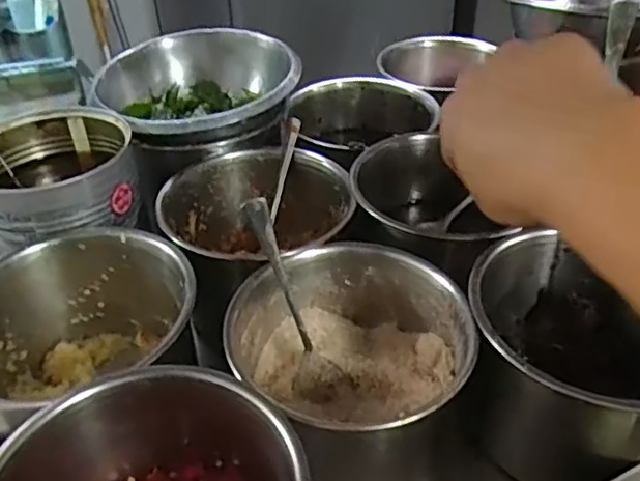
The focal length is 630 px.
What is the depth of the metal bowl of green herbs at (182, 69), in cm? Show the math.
Opposite edges: (93, 101), (301, 60)
True size ≈ 15.8 cm
Size in pixels = √((301 - 93)² + (101 - 60)²) = 212 px
Distance = focal length × true size / size in pixels = 630 × 15.8 / 212 = 47.0 cm
